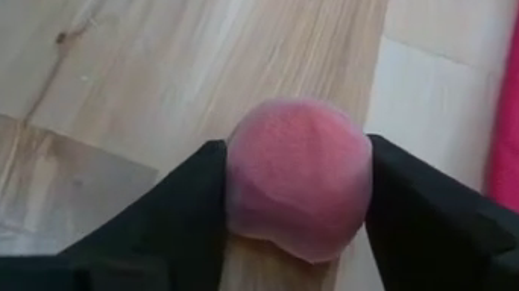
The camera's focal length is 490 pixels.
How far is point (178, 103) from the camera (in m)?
0.119
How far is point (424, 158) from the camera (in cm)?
12.3
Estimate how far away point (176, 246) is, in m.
0.062
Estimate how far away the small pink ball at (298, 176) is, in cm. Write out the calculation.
Real size ≈ 3.1 cm
Endpoints: (296, 256), (301, 98)
Size in pixels = sqrt((301 - 296)^2 + (256 - 98)^2) = 158 px
Depth = focal length * real size / size in pixels = 490 * 3.1 / 158 = 9.6 cm
